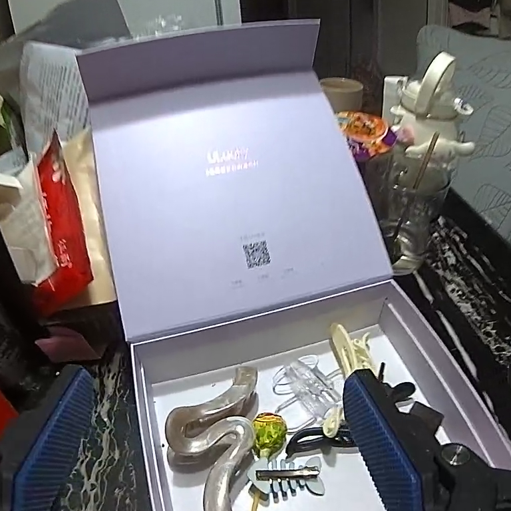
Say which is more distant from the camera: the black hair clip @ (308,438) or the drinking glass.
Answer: drinking glass
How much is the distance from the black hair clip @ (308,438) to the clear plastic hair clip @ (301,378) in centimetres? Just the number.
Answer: 5.7
